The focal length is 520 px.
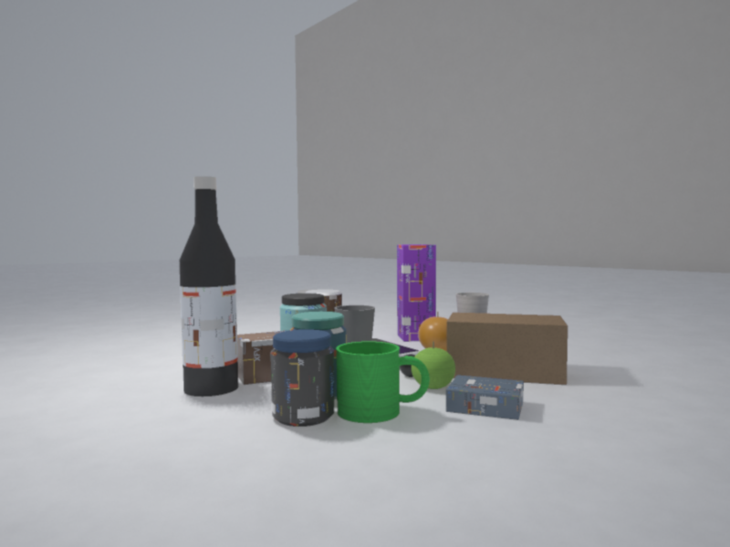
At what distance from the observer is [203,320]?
70.2 centimetres

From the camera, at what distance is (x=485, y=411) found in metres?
0.622

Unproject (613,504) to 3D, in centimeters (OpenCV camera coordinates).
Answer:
(20.0, 18.6, 41.8)

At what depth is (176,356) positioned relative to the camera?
94.8cm

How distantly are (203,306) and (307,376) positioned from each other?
0.204m

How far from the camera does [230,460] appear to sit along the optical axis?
50.6 centimetres

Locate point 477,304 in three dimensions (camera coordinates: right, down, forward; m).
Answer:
(0.218, 0.061, 1.005)

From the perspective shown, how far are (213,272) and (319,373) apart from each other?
0.221 meters

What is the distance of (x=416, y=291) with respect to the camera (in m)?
1.060

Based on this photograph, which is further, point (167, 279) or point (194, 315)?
point (167, 279)

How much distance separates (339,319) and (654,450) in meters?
0.384

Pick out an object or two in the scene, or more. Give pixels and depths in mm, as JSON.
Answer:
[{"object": "jar", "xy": [302, 377], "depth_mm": 585}, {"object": "mug", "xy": [373, 381], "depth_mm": 601}, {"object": "box", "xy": [509, 346], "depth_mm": 765}, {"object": "bottle", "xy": [208, 301], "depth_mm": 701}]

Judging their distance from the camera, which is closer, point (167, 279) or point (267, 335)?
point (267, 335)

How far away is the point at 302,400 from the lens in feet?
1.924

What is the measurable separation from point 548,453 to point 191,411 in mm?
422

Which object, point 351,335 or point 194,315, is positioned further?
point 351,335

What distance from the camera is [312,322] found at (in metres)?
0.673

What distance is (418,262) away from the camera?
1.056m
